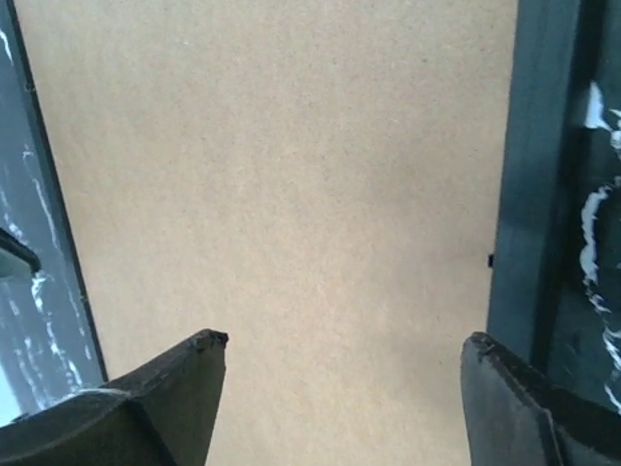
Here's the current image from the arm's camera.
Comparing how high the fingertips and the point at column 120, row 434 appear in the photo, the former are higher.
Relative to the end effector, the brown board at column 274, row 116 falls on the left.
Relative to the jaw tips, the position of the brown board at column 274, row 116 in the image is higher.
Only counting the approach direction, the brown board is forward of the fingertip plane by 10 cm.
